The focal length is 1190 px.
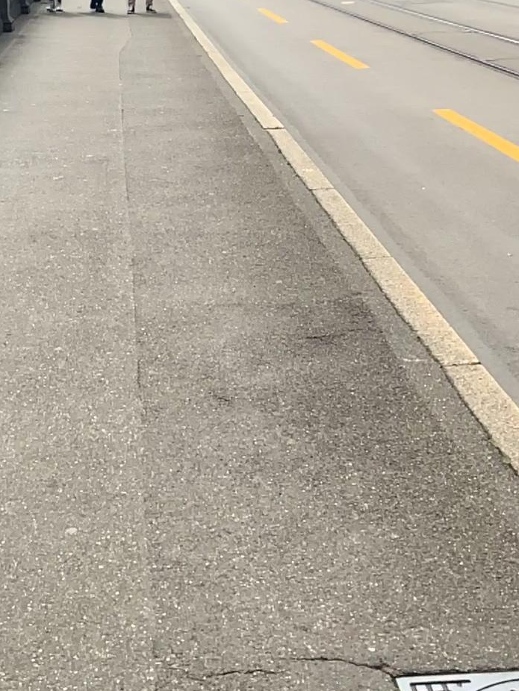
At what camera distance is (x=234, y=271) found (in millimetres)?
4842

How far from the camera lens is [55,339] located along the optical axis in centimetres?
409

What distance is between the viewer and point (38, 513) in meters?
2.97

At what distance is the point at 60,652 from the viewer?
96.4 inches

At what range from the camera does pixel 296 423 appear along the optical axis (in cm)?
355

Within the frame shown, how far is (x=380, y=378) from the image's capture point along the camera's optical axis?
3.90 metres

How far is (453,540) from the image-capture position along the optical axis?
9.68 feet

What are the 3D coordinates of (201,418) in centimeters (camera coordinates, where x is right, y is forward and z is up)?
(-17, 356, -21)

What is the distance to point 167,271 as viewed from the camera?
15.7 ft

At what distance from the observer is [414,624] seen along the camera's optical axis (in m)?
2.60
